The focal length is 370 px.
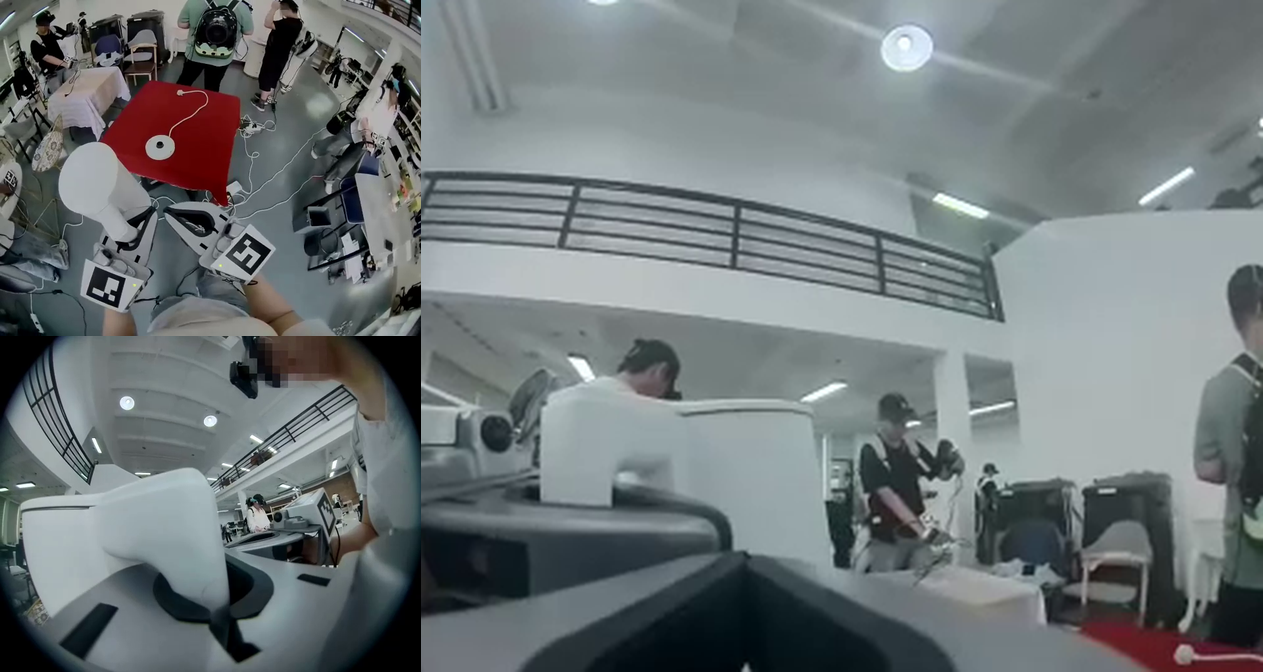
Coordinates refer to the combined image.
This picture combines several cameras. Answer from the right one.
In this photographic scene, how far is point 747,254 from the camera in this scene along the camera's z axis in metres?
3.130

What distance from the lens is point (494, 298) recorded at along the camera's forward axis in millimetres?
2100

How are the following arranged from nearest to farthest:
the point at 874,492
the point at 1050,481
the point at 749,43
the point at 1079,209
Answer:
the point at 874,492 → the point at 1050,481 → the point at 749,43 → the point at 1079,209

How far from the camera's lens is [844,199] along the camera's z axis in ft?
12.280

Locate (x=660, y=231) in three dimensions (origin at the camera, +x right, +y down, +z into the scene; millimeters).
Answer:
(-1481, -908, 2868)

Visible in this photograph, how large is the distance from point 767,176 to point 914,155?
5.873ft

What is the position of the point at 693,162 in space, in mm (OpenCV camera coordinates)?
(-1327, -1659, 3192)

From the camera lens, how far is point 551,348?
10.573 ft

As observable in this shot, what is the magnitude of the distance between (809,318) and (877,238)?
1.204 m

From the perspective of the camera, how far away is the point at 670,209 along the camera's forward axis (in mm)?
2953

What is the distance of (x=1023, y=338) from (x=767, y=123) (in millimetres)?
3382

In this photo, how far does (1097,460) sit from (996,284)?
2059 millimetres

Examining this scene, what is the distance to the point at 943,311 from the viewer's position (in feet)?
11.917

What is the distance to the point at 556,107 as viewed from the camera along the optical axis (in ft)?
9.158

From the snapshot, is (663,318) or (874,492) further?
(663,318)

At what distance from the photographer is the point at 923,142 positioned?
410.9cm

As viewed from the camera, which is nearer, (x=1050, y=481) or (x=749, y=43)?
(x=1050, y=481)
